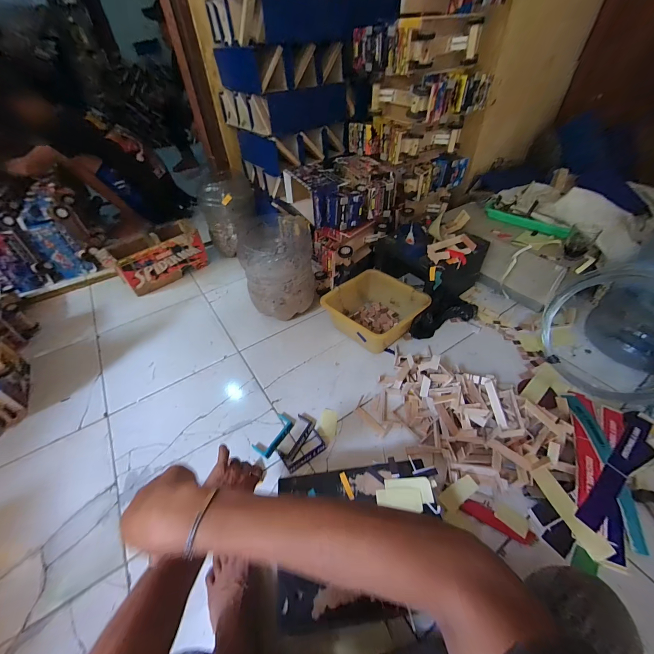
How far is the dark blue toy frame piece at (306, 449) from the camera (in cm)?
73.3
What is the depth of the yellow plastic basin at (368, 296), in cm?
100.2
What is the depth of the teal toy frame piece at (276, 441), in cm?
76.1
